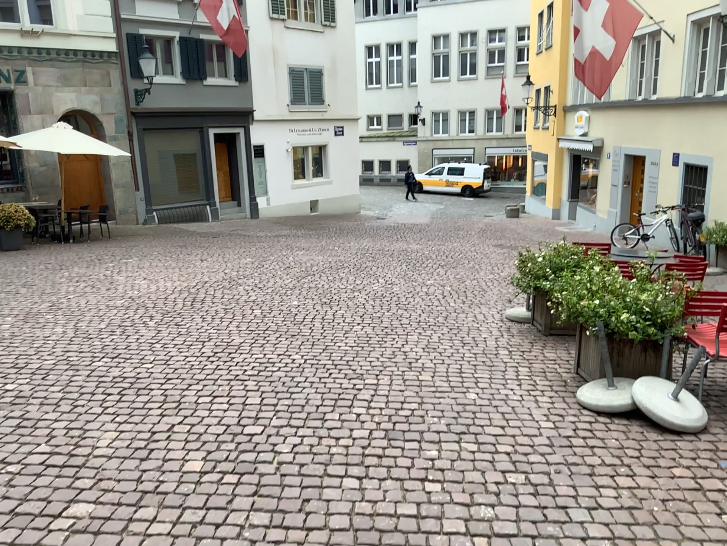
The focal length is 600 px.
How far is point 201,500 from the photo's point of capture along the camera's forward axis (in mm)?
2820

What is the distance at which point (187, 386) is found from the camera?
440 cm

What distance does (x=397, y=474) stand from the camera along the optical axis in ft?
10.3

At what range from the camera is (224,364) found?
494cm

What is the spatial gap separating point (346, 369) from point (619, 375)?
6.66 feet

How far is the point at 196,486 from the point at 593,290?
3.09 metres

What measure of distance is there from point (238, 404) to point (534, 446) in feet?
6.30

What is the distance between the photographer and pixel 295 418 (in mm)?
3867

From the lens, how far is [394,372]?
4.82m

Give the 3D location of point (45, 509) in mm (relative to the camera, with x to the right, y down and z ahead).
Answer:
(-1400, 1057, 2711)

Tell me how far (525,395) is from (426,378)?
767 mm

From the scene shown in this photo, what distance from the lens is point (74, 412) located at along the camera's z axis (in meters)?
3.88

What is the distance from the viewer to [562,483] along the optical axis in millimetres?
3059

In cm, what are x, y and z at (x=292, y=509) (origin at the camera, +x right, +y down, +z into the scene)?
(-30, 108, 277)

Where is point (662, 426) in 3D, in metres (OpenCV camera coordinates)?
(1.90, 0.96, 3.77)

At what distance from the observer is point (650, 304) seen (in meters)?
4.17

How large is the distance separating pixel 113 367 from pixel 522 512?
136 inches

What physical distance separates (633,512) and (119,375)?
3633mm
